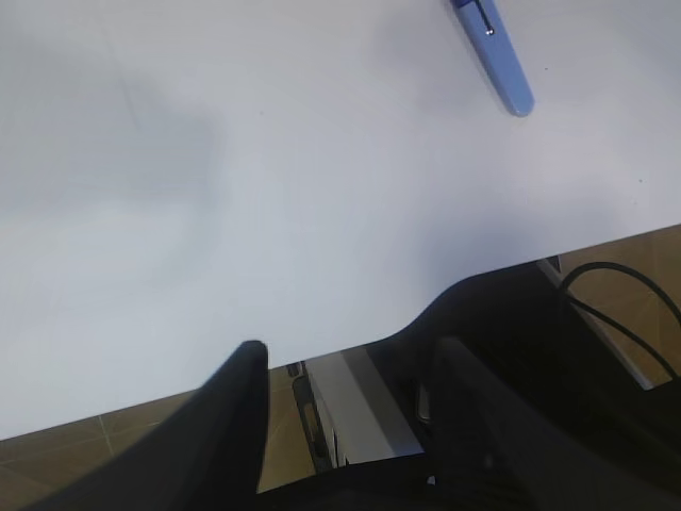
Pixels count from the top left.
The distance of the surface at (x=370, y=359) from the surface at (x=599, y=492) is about 70 centimeters.
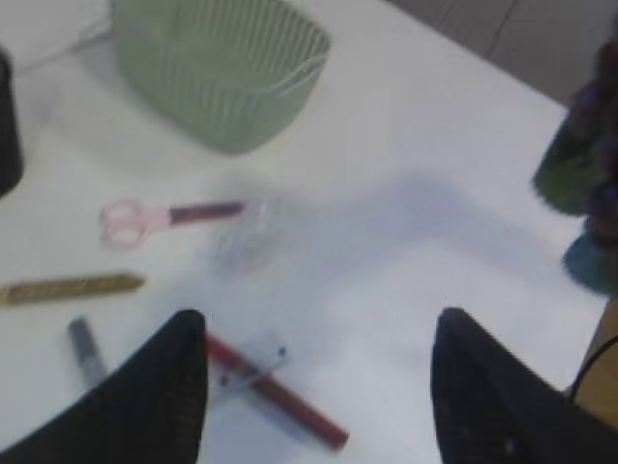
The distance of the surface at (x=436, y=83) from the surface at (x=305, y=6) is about 21 centimeters.
